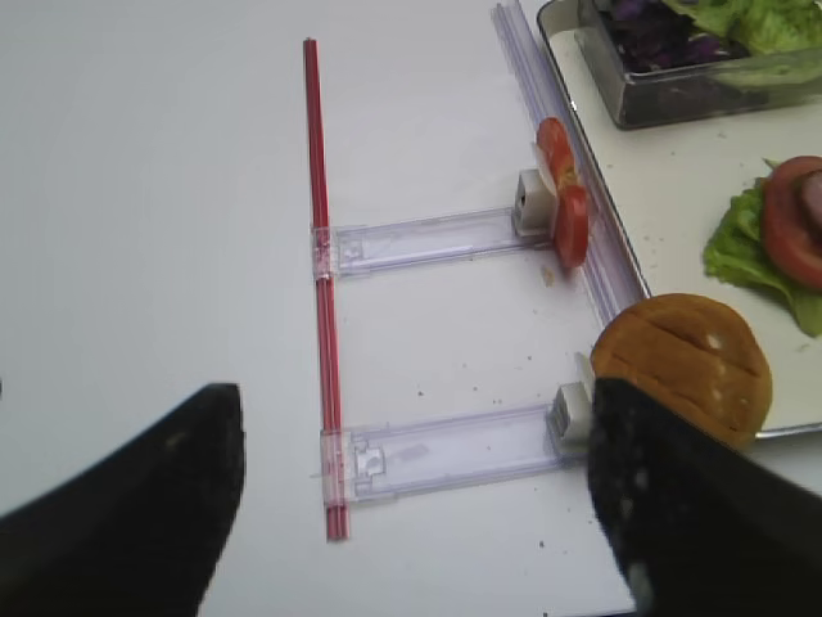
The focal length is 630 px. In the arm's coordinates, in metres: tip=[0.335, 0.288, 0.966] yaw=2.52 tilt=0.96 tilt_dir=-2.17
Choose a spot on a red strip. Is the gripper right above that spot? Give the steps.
Red strip: pixel (326, 324)
Spot straight below the gripper: (425, 588)
Offset right in the picture ~ -0.057 m
Offset up in the picture ~ 0.143 m
Picture right, in the arm's axes = (cos(yaw), sin(yaw)) = (cos(2.52), sin(2.52)) = (-0.813, 0.582)
Picture up, in the arm's axes = (-sin(yaw), cos(yaw)) = (-0.582, -0.813)
Move = offset right * picture right + offset up * picture up = -0.057 * (-0.813, 0.582) + 0.143 * (-0.582, -0.813) = (-0.037, -0.149) m
New position = tip + move = (0.335, 0.288) + (-0.037, -0.149) = (0.298, 0.139) m
Distance to move = sqrt((-0.037)**2 + (-0.149)**2) = 0.154 m
Lined up (within 0.02 m)? 0.154 >= 0.02, so no
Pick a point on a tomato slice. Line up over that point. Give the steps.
Tomato slice: pixel (791, 243)
Spot straight below the gripper: (425, 588)
Offset right in the picture ~ 0.202 m
Offset up in the picture ~ 0.162 m
Picture right, in the arm's axes = (cos(yaw), sin(yaw)) = (cos(2.52), sin(2.52)) = (-0.813, 0.582)
Picture up, in the arm's axes = (-sin(yaw), cos(yaw)) = (-0.582, -0.813)
Move = offset right * picture right + offset up * picture up = 0.202 * (-0.813, 0.582) + 0.162 * (-0.582, -0.813) = (-0.259, -0.014) m
New position = tip + move = (0.335, 0.288) + (-0.259, -0.014) = (0.076, 0.274) m
Distance to move = sqrt((-0.259)**2 + (-0.014)**2) = 0.259 m
Lined up to begin with (within 0.02 m)? 0.259 >= 0.02, so no
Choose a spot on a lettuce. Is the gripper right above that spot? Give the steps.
Lettuce: pixel (735, 256)
Spot straight below the gripper: (425, 588)
Offset right in the picture ~ 0.185 m
Offset up in the picture ~ 0.172 m
Picture right, in the arm's axes = (cos(yaw), sin(yaw)) = (cos(2.52), sin(2.52)) = (-0.813, 0.582)
Picture up, in the arm's axes = (-sin(yaw), cos(yaw)) = (-0.582, -0.813)
Move = offset right * picture right + offset up * picture up = 0.185 * (-0.813, 0.582) + 0.172 * (-0.582, -0.813) = (-0.251, -0.032) m
New position = tip + move = (0.335, 0.288) + (-0.251, -0.032) = (0.084, 0.256) m
Distance to move = sqrt((-0.251)**2 + (-0.032)**2) = 0.253 m
Lined up (within 0.02 m)? 0.253 >= 0.02, so no
